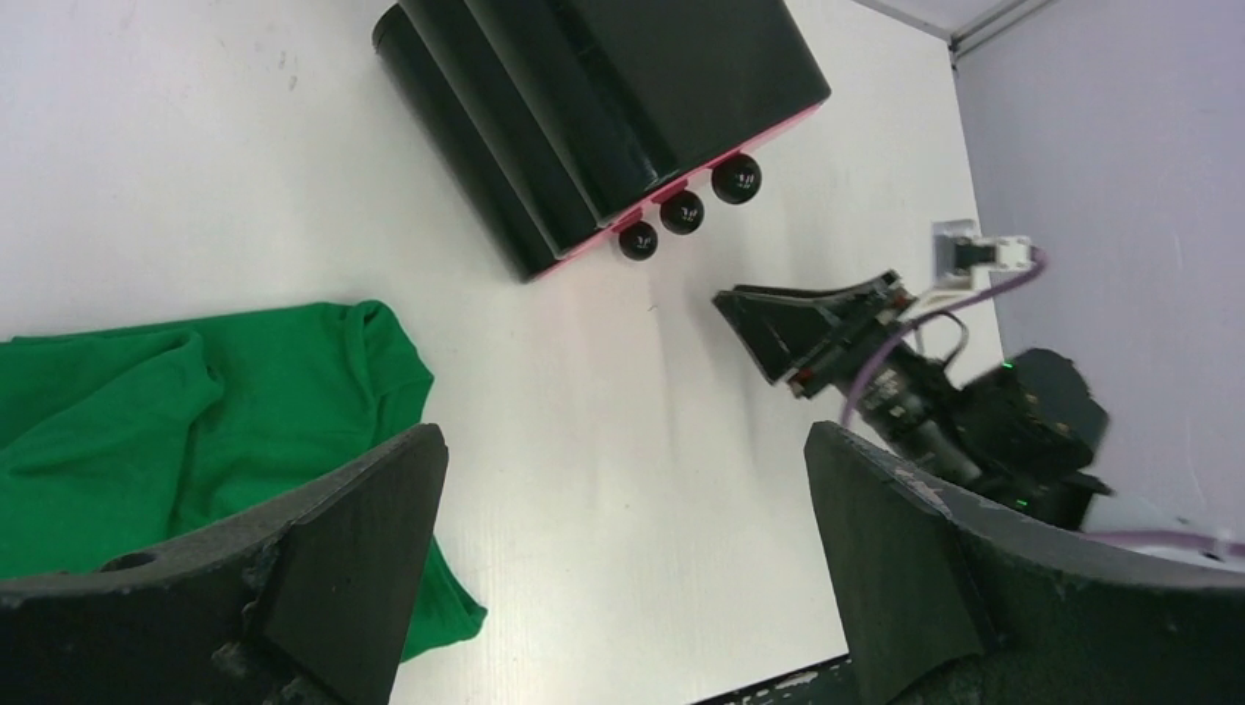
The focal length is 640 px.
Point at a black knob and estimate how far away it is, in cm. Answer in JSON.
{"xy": [737, 175], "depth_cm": 37.3}
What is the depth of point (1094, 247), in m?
0.76
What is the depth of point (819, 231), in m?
0.64
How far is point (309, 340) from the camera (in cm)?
37.5
